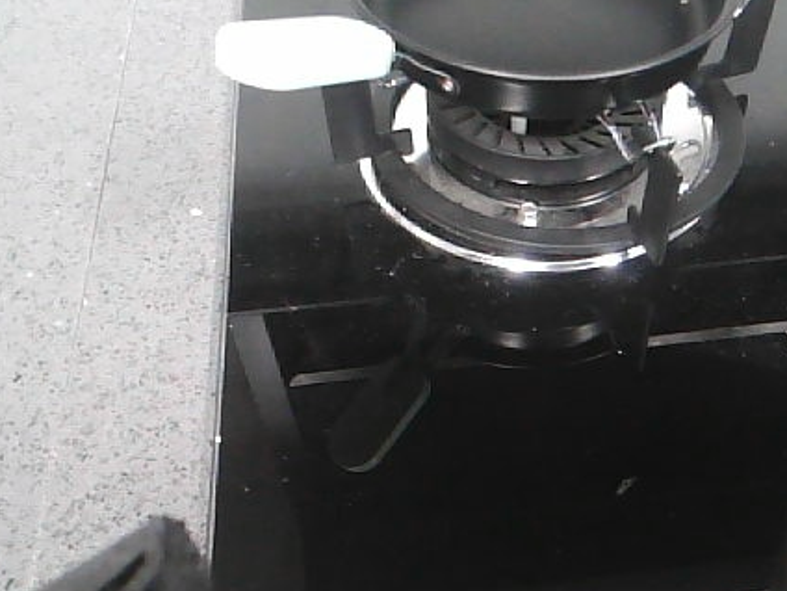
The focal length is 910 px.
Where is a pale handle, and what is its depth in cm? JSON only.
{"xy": [299, 51], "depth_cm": 28.8}
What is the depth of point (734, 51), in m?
0.449
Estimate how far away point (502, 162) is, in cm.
38.5
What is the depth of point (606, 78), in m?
0.323
